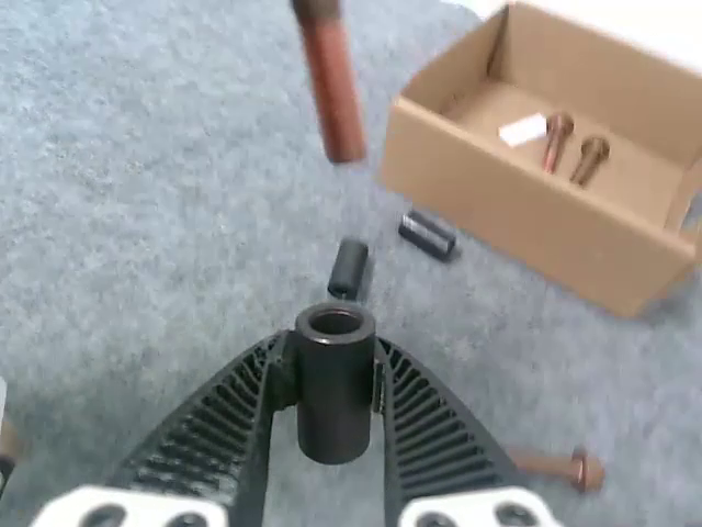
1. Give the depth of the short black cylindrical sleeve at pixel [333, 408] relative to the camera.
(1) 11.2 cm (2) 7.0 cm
1
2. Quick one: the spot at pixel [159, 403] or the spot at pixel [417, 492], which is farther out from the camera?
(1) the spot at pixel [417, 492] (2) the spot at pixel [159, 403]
2
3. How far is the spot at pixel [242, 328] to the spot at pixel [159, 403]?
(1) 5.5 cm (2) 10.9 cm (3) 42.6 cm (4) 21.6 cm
1
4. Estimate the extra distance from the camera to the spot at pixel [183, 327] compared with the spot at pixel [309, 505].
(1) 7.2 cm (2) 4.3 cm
2
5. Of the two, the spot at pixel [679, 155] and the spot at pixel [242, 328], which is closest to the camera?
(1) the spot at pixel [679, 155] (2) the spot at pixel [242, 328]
2
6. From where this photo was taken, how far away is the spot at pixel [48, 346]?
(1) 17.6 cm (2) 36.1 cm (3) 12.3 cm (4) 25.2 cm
4
